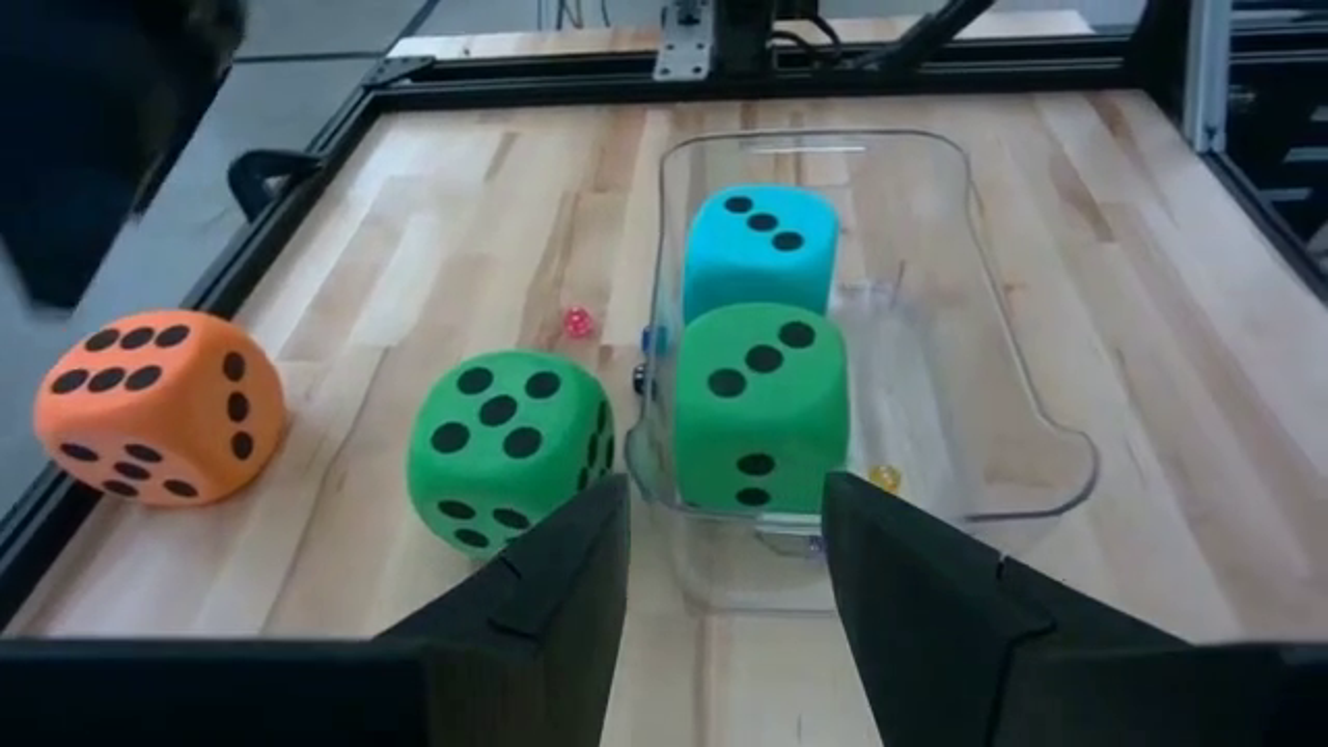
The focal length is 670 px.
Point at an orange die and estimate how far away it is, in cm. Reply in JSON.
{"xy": [158, 407], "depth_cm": 32.1}
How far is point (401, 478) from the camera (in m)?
0.375
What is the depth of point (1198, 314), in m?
0.415
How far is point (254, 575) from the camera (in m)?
0.341
